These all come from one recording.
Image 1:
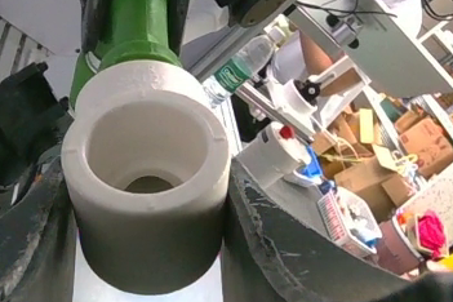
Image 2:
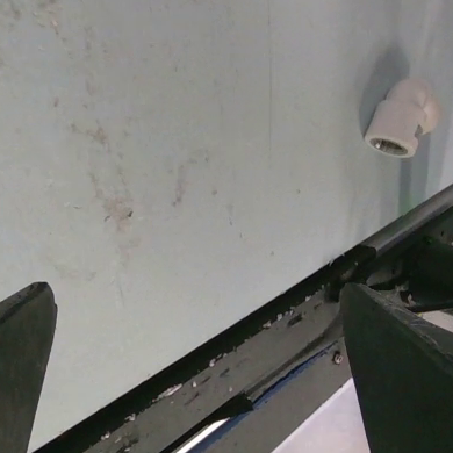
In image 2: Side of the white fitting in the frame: right.
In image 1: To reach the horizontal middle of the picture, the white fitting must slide right.
